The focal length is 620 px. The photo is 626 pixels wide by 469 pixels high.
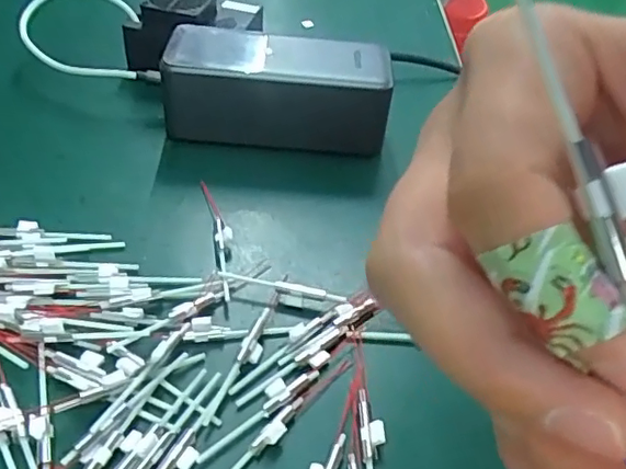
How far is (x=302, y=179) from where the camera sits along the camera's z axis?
0.360m

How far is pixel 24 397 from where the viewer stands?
0.781ft

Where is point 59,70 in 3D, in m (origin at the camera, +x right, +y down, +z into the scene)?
(-0.156, -0.101, 0.383)

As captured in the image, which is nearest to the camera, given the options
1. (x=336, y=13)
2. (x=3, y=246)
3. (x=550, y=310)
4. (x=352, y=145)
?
(x=550, y=310)

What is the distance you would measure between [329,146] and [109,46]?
0.621ft

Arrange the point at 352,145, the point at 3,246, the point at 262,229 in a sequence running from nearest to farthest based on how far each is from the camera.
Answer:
the point at 3,246
the point at 262,229
the point at 352,145

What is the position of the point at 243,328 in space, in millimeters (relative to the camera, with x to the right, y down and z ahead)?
(-31, 41, 275)

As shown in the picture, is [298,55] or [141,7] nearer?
[298,55]

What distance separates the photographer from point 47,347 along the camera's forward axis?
0.254 meters

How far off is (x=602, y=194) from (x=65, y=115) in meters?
0.355

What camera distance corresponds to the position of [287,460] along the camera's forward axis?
9.11 inches

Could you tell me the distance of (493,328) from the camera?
10.2 centimetres

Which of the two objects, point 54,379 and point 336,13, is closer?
point 54,379

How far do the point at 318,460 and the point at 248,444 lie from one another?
1.09 inches

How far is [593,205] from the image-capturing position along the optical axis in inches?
3.81

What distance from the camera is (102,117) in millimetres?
384

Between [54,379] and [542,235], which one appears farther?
[54,379]

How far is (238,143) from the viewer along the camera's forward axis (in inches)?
14.49

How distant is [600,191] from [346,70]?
0.268 meters

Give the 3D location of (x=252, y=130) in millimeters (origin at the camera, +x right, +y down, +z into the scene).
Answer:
(-35, -60, 362)

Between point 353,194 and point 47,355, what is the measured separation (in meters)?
0.181

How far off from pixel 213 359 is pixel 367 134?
16.6 centimetres

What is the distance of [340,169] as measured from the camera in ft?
1.205
